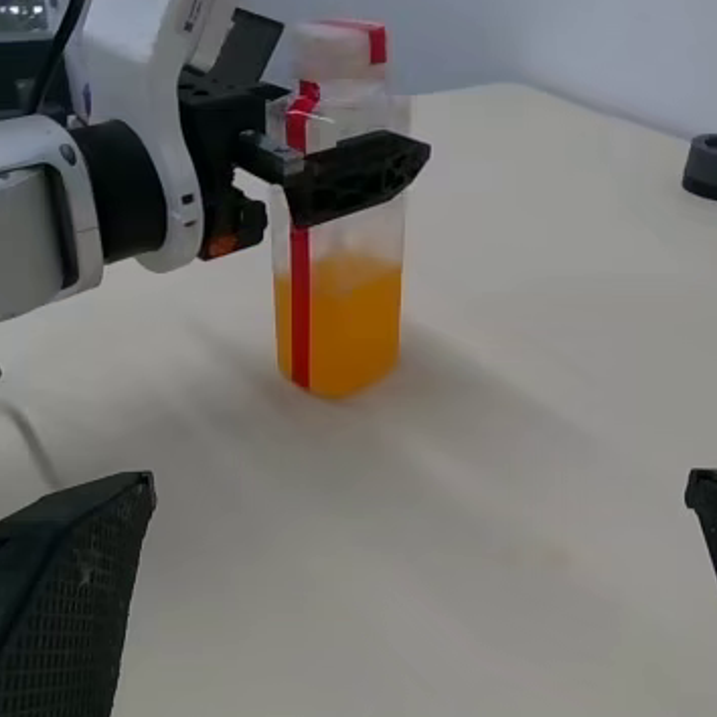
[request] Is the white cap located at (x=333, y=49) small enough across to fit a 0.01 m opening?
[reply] no
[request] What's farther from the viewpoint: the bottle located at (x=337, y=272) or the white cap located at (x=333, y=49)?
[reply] the bottle
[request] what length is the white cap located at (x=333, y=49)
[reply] approximately 1.3 in
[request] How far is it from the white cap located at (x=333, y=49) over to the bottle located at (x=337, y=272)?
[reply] approximately 3.7 in
